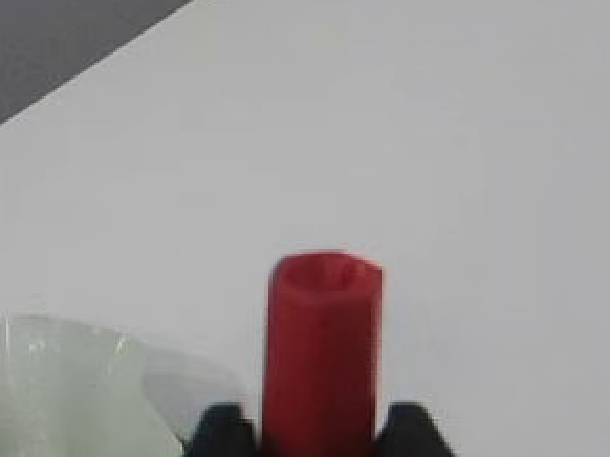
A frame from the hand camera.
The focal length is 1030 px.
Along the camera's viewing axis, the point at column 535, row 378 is 39 centimetres out.
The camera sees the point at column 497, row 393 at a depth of 39 centimetres.
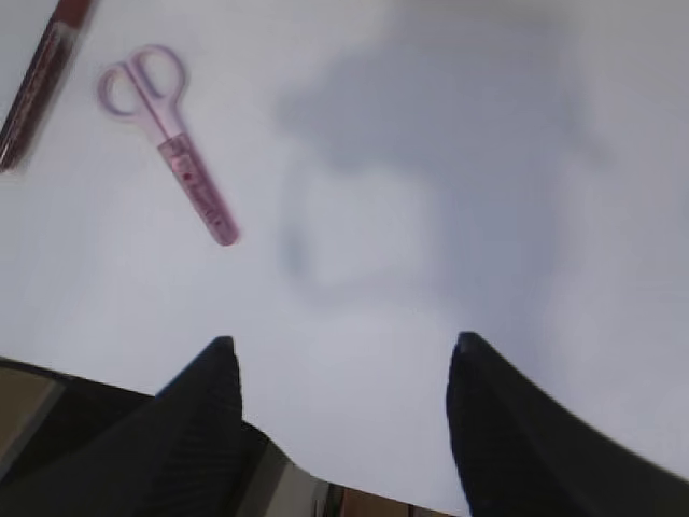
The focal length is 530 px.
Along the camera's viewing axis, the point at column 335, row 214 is 31 centimetres out.
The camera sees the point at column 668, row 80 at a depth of 28 centimetres.
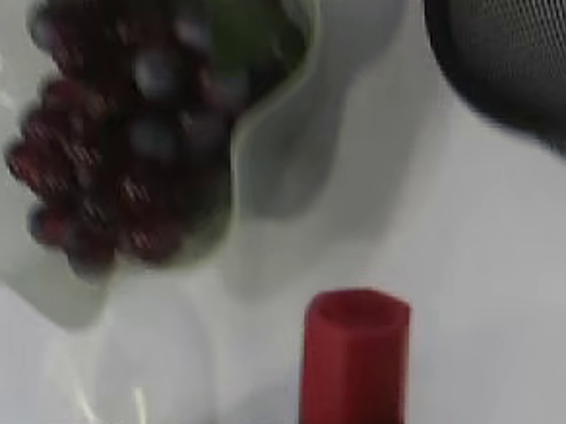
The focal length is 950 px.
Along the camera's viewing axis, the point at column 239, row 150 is 32 centimetres out.
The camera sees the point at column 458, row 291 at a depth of 32 centimetres.
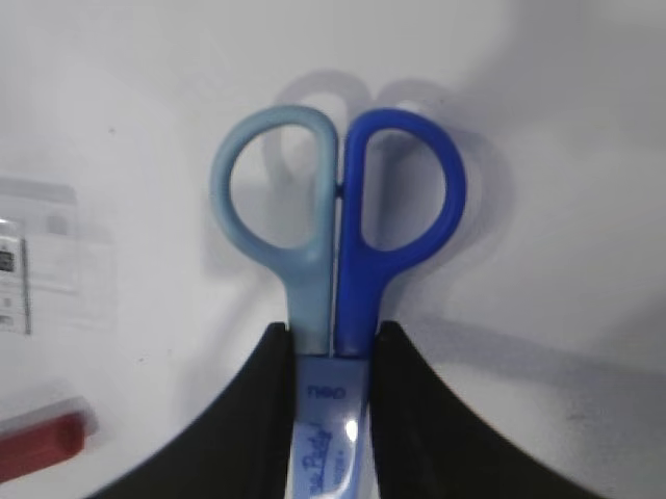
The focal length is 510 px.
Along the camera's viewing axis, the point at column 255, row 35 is 12 centimetres out.
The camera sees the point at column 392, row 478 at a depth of 9 centimetres.
